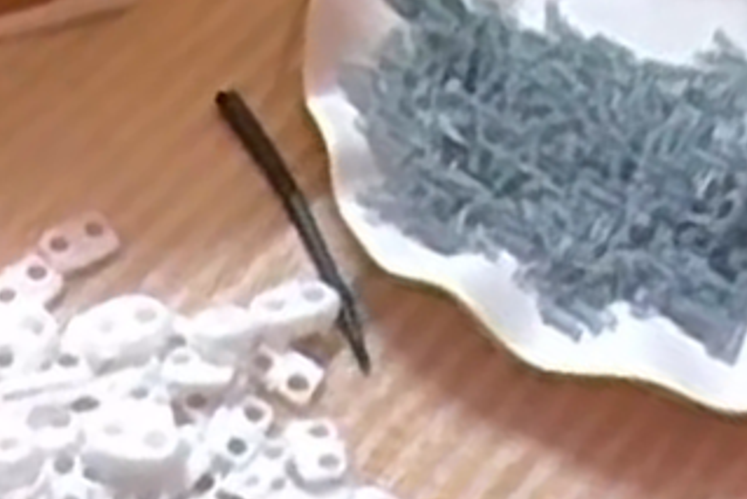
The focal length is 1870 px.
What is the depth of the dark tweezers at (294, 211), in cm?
46.9
